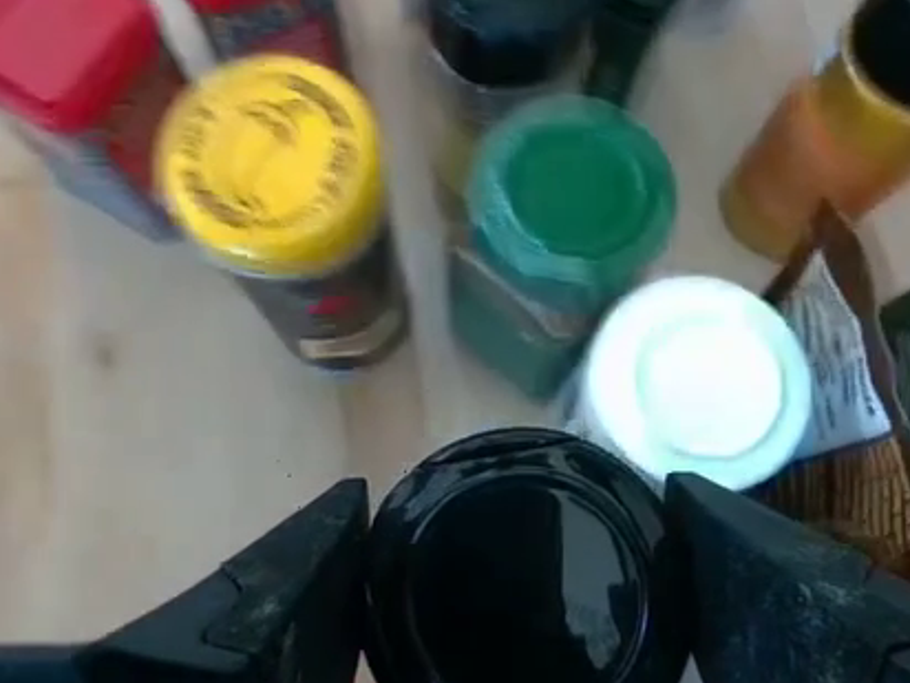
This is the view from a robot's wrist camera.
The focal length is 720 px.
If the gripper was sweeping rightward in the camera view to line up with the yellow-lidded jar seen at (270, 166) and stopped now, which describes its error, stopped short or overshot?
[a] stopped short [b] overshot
b
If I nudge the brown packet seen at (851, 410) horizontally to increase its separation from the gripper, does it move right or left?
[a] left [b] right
b
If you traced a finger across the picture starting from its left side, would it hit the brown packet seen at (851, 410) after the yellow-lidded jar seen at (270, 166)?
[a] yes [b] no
a
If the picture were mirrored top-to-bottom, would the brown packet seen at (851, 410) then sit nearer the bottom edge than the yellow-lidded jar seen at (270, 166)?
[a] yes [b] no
b
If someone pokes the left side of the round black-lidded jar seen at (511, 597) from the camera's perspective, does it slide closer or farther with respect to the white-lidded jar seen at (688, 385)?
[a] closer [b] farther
a
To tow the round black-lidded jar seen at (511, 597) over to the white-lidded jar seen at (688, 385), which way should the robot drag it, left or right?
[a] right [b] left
a
